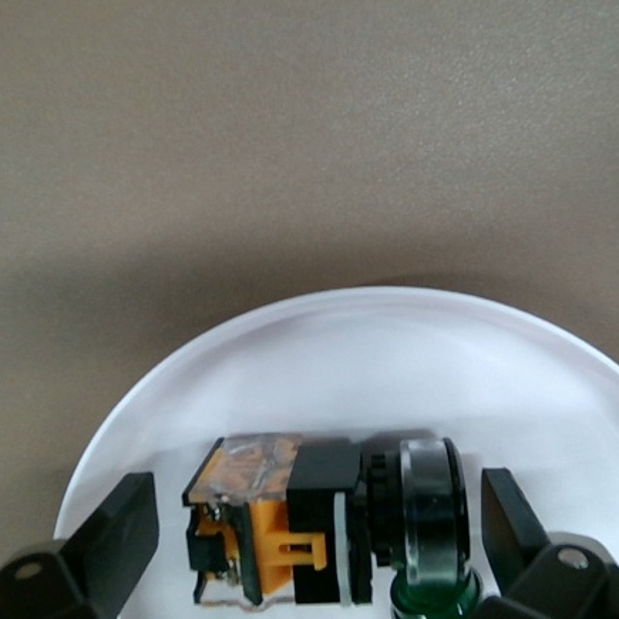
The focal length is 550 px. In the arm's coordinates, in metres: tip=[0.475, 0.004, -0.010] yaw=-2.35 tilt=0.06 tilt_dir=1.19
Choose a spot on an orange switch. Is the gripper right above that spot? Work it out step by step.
Orange switch: pixel (288, 520)
Going straight down, the gripper lands at: (318, 480)
Gap right in the image ≈ -0.003 m
Gap up in the image ≈ 0.008 m (measured parallel to the ground, though from here the point appears below the landing spot)
Image right, in the arm's axes = (cos(yaw), sin(yaw)) = (cos(-2.35), sin(-2.35)) = (-0.703, -0.711)
Image up, in the arm's axes = (-sin(yaw), cos(yaw)) = (0.711, -0.703)
Move = gap right * image right + gap up * image up = -0.003 * (-0.703, -0.711) + 0.008 * (0.711, -0.703) = (0.008, -0.003) m
Goal = tip + move = (0.475, 0.004) + (0.008, -0.003) = (0.483, 0.001) m
Distance to move = sqrt(0.008^2 + (-0.003)^2) = 0.009 m
Lined up (within 0.02 m)? 0.009 < 0.02, so yes
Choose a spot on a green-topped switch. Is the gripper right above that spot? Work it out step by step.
Green-topped switch: pixel (434, 598)
Going straight down, the gripper lands at: (318, 480)
Gap right in the image ≈ 0.032 m
Gap up in the image ≈ -0.023 m
Image right, in the arm's axes = (cos(yaw), sin(yaw)) = (cos(-2.35), sin(-2.35)) = (-0.703, -0.711)
Image up, in the arm's axes = (-sin(yaw), cos(yaw)) = (0.711, -0.703)
Move = gap right * image right + gap up * image up = 0.032 * (-0.703, -0.711) + (-0.023) * (0.711, -0.703) = (-0.039, -0.007) m
Goal = tip + move = (0.475, 0.004) + (-0.039, -0.007) = (0.436, -0.003) m
Distance to move = sqrt((-0.039)^2 + (-0.007)^2) = 0.040 m
Lined up (within 0.02 m)? 0.040 >= 0.02, so no
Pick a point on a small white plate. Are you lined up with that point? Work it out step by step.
Small white plate: pixel (466, 349)
Going straight down, the gripper lands at: (318, 480)
Gap right in the image ≈ 0.041 m
Gap up in the image ≈ 0.042 m
Image right, in the arm's axes = (cos(yaw), sin(yaw)) = (cos(-2.35), sin(-2.35)) = (-0.703, -0.711)
Image up, in the arm's axes = (-sin(yaw), cos(yaw)) = (0.711, -0.703)
Move = gap right * image right + gap up * image up = 0.041 * (-0.703, -0.711) + 0.042 * (0.711, -0.703) = (0.001, -0.059) m
Goal = tip + move = (0.475, 0.004) + (0.001, -0.059) = (0.476, -0.055) m
Distance to move = sqrt(0.001^2 + (-0.059)^2) = 0.059 m
Lined up (within 0.02 m)? 0.059 >= 0.02, so no
